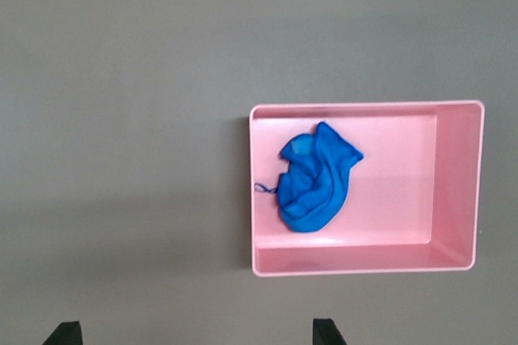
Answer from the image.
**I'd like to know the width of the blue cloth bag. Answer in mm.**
~155 mm

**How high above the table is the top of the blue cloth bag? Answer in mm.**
~33 mm

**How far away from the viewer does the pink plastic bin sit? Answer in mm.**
~646 mm

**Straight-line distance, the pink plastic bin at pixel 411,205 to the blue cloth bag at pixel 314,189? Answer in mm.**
~174 mm

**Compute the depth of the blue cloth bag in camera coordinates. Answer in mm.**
~615 mm

